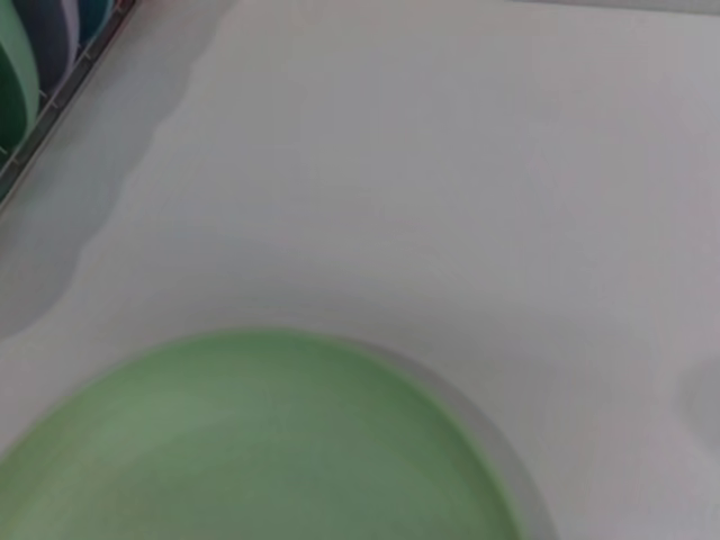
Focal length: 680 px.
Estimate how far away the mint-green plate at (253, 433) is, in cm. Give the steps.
Actual size ≈ 16.0 cm
Edges: (29, 435), (462, 435)
Apparent size = 462 - 29 = 433 px
Distance = focal length · actual size / apparent size = 680 · 16.0 / 433 = 25.1 cm
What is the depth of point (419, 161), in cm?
29.2
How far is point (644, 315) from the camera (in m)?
0.237
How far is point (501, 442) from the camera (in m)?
0.225
